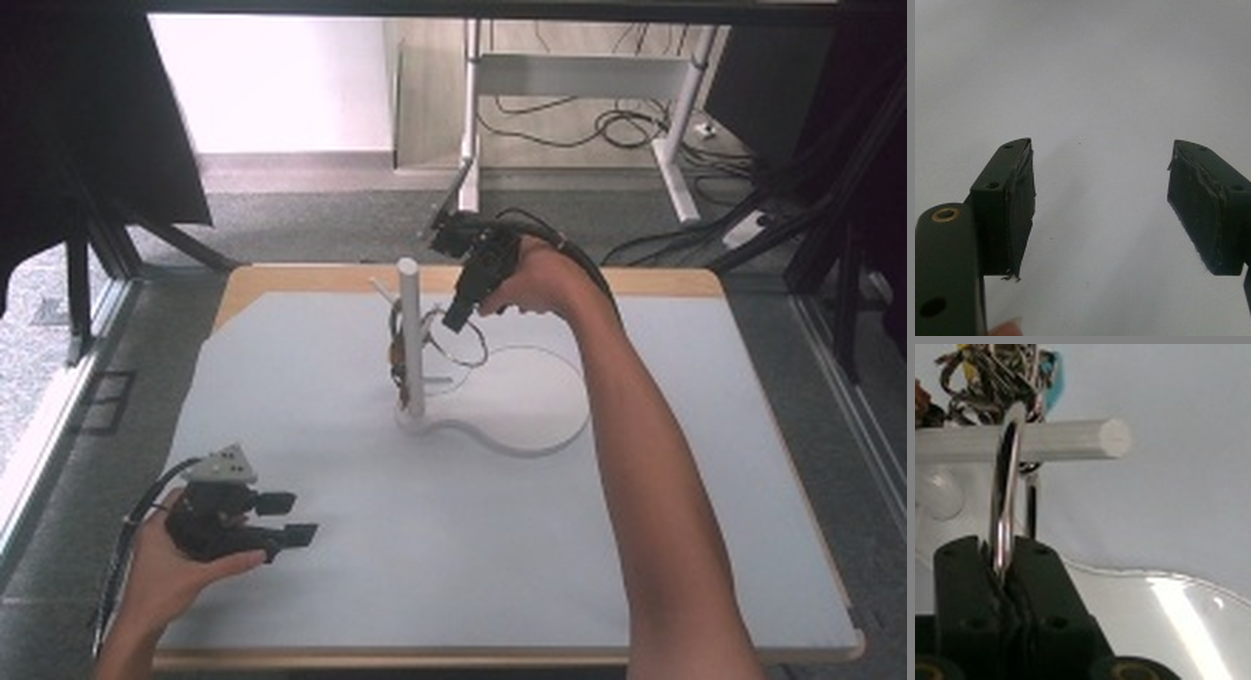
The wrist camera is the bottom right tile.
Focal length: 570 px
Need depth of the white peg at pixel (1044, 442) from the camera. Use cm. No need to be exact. Its depth is about 9 centimeters.
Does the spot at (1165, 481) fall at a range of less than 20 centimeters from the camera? nope
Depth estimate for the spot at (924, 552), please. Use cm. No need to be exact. Depth: 25 centimeters.
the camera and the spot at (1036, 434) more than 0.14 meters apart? nope
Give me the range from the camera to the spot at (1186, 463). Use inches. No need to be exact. It's roughly 11 inches from the lens.
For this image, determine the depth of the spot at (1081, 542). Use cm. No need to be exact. Roughly 27 centimeters.
